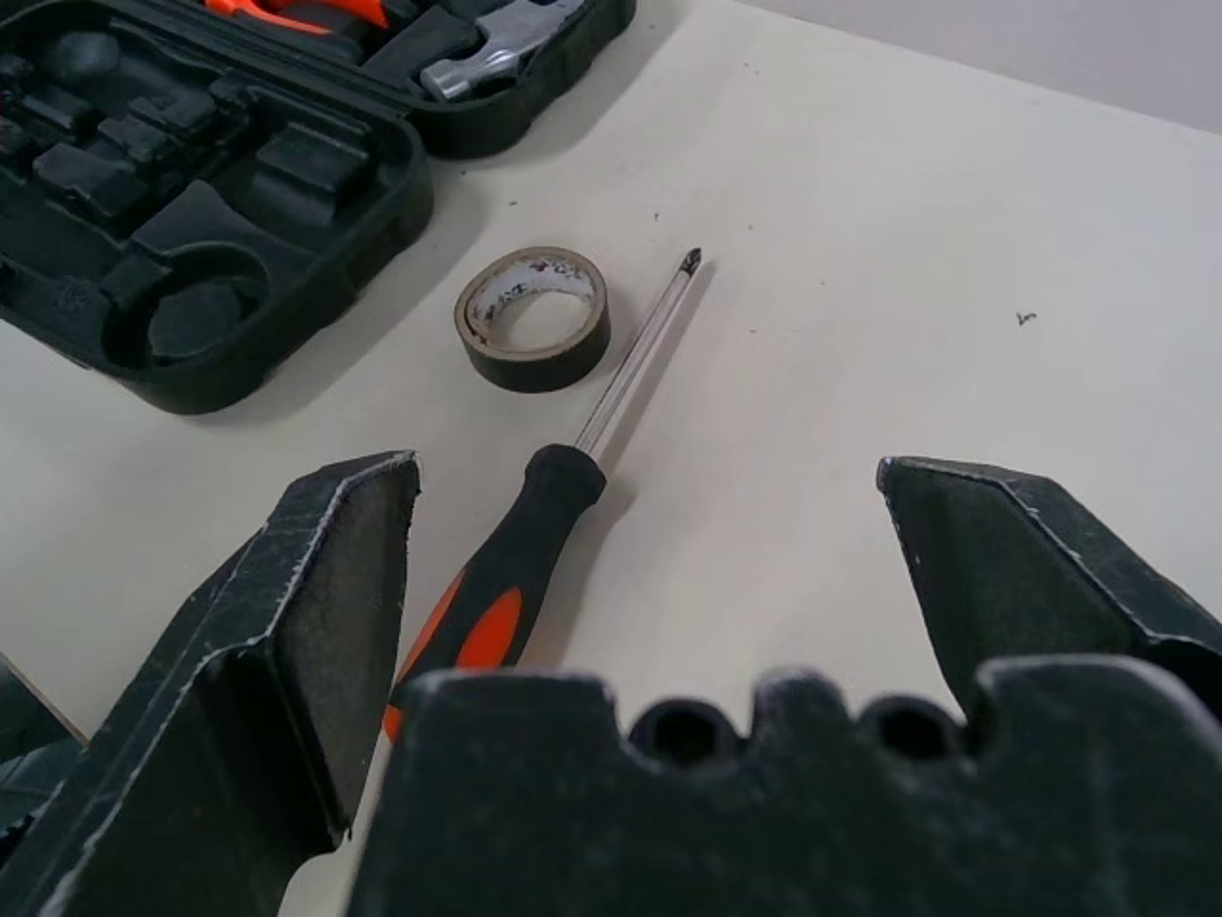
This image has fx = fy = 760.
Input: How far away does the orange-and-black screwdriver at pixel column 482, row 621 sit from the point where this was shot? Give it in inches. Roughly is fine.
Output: 8
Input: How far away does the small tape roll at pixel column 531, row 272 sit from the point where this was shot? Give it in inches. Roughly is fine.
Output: 10
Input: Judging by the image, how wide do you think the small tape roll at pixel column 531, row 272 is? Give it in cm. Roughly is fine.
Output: 5
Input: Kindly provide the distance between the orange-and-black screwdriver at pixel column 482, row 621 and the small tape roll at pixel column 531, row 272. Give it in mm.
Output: 125
